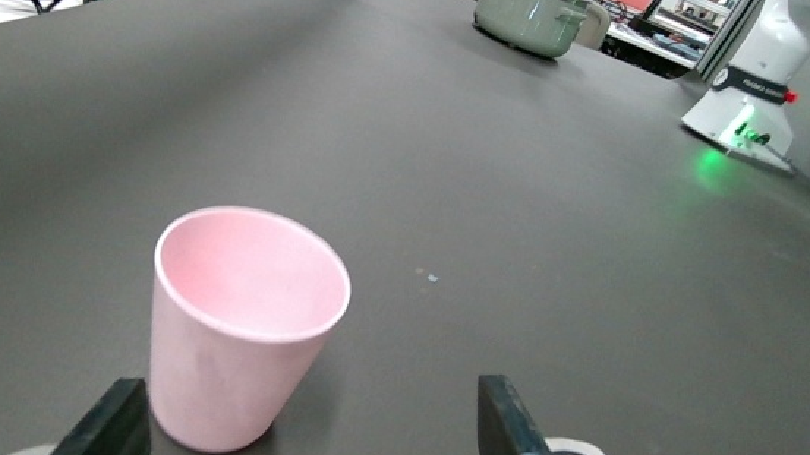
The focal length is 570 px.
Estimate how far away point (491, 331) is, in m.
0.38
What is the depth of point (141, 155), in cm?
41.1
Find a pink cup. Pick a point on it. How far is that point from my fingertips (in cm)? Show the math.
Where the fingertips would meet: at (316, 415), depth ~ 16.4 cm
Pink cup: at (251, 296), depth ~ 26.1 cm
Ahead = object depth - fingertip depth = 26.1 - 16.4 = 9.7 cm
Right of the fingertips ~ -3.6 cm
Down from the fingertips ~ -1.8 cm
Distance = sqrt(ahead**2 + right**2 + down**2) = sqrt(9.7**2 + (-3.6)**2 + (-1.8)**2) = 10.5 cm
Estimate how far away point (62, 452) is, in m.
0.12
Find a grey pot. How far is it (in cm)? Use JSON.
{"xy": [528, 8], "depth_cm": 124.0}
